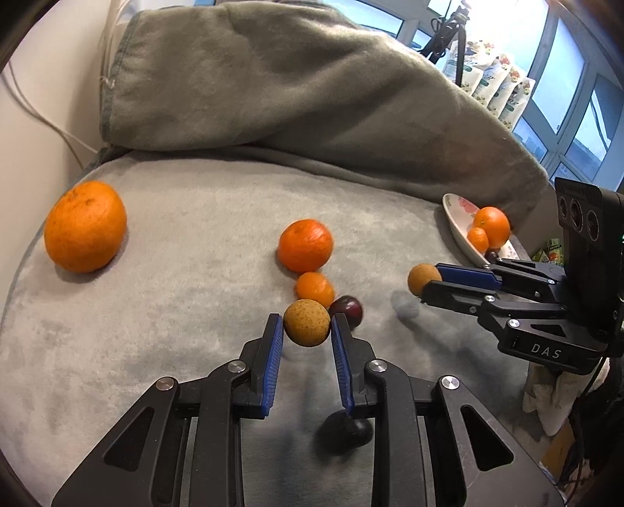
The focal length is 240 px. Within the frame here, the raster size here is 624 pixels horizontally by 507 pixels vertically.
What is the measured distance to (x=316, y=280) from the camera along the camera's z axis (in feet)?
0.525

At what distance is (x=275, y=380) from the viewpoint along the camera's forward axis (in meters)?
0.082

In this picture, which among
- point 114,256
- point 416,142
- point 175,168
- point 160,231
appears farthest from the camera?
point 416,142

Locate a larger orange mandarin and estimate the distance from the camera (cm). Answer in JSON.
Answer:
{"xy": [305, 245], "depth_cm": 16.3}

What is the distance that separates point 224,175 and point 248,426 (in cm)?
22.8

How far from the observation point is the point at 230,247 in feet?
0.582

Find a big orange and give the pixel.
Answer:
(85, 225)

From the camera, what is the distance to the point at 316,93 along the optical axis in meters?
0.207

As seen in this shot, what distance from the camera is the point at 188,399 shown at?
0.064 m

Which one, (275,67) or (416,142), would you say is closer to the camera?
(275,67)

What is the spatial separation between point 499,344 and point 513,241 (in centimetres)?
46.9

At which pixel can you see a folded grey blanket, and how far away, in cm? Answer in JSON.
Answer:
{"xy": [273, 78], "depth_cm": 19.6}

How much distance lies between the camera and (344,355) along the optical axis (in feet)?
0.283

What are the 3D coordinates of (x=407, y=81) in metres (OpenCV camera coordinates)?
(0.121, -0.215, 0.212)

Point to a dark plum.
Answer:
(346, 310)

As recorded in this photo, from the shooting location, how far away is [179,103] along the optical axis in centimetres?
18.9

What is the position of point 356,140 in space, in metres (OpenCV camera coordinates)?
(0.061, -0.147, 0.269)

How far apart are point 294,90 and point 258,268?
0.186 metres

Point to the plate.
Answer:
(454, 214)

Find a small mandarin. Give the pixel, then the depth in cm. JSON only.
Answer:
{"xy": [315, 288], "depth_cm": 15.7}

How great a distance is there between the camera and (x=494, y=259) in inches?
10.50

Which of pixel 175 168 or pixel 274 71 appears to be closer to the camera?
pixel 274 71

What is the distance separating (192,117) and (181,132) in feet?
0.068
